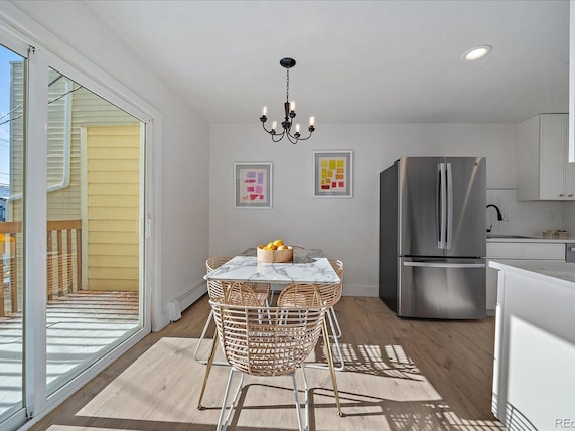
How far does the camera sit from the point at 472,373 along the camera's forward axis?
2.05 meters

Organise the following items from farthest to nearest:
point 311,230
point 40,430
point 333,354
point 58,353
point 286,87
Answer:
point 311,230 → point 286,87 → point 333,354 → point 58,353 → point 40,430

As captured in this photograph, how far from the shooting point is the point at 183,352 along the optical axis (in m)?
2.37

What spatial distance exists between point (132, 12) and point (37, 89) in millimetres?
791

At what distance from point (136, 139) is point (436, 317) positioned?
3.61 meters

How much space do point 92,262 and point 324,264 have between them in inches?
68.8

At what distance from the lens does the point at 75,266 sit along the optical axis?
1967 mm

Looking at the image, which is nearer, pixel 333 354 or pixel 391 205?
pixel 333 354

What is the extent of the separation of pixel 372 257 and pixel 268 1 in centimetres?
327

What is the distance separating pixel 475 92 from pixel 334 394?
127 inches

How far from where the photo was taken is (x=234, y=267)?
204cm

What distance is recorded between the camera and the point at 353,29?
77.1 inches

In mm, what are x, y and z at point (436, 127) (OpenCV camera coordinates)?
(2136, -1259, 3902)

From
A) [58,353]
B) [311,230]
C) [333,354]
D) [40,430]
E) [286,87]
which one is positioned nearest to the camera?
[40,430]

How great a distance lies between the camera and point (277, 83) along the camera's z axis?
2.81 metres

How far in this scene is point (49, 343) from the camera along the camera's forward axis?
1.74 meters

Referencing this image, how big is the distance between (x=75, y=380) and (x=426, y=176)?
3475 millimetres

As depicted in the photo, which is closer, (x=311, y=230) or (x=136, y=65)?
(x=136, y=65)

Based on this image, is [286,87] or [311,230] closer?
[286,87]

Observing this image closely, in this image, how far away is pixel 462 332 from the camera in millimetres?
2775

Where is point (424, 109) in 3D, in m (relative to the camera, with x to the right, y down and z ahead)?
(1.72, -1.33, 3.42)

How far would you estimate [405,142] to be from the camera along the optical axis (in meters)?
3.94

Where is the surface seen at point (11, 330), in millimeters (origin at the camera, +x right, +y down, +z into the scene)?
(-1446, 606, 1515)
